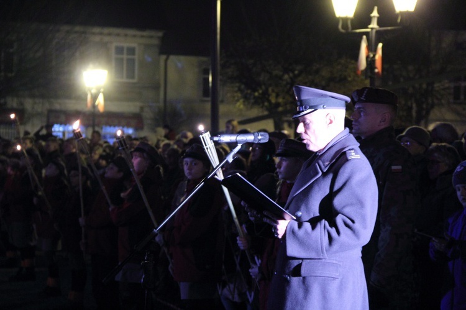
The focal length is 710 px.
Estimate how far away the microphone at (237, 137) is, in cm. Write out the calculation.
Edge pixels: (211, 138), (269, 137)
True span across the view ≈ 34.4 cm
Apparent span = √((269 − 211)² + (138 − 137)²) = 58 px
Distance = focal length × true span / apparent span = 710 × 34.4 / 58 = 421.1 cm
